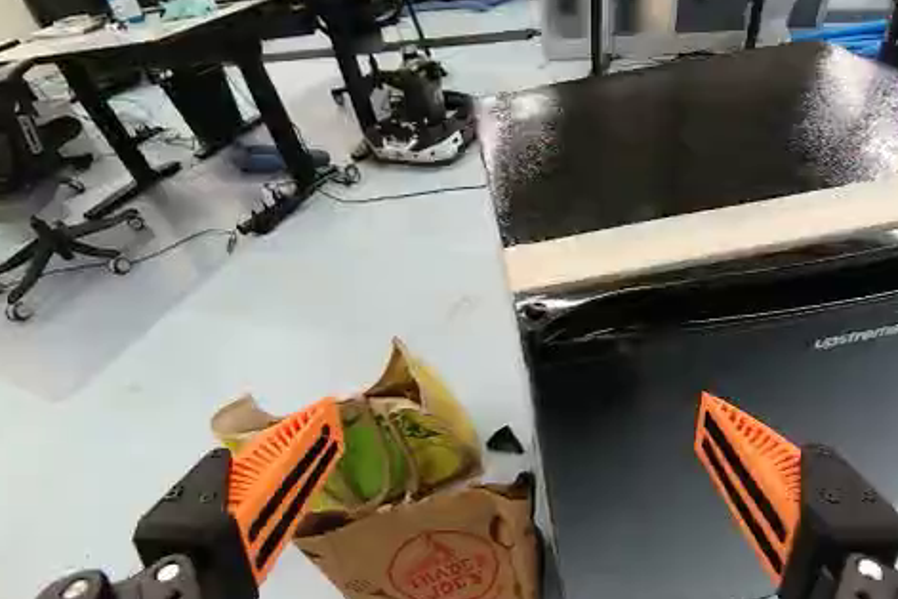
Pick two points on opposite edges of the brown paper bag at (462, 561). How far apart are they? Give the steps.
Physical span ~ 33.5 cm
Edges: (325, 577), (539, 553)
Span in pixels = sqrt((539 - 325)**2 + (577 - 553)**2) = 215 px
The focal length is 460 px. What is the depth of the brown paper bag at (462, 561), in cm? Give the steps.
Distance from the camera = focal length * physical span / span in pixels = 460 * 33.5 / 215 = 71.7 cm
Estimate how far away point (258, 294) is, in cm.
162.2
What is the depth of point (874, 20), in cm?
254.5
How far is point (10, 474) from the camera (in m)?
1.181
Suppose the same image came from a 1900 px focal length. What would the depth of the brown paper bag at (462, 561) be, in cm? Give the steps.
Distance from the camera = focal length * physical span / span in pixels = 1900 * 33.5 / 215 = 296.0 cm
